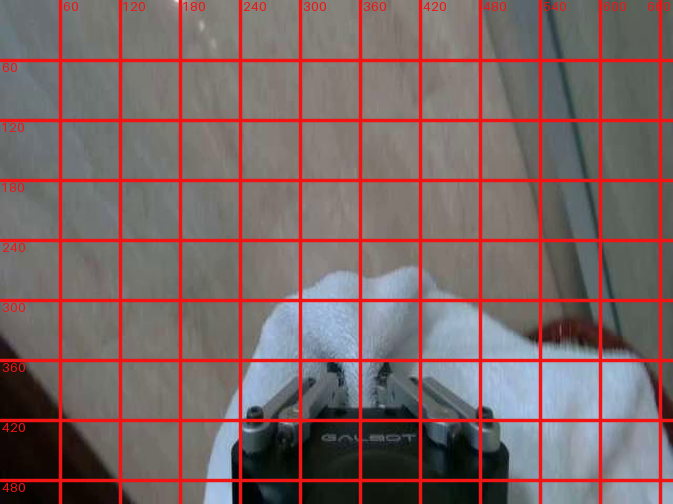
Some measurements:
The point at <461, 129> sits 38.3cm from the camera.
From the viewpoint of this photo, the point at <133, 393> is 40.0cm away.
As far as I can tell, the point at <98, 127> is 34.5cm from the camera.
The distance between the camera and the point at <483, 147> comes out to 38.9cm.
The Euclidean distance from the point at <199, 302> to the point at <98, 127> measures 16.7cm.
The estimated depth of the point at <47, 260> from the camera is 36.3cm.
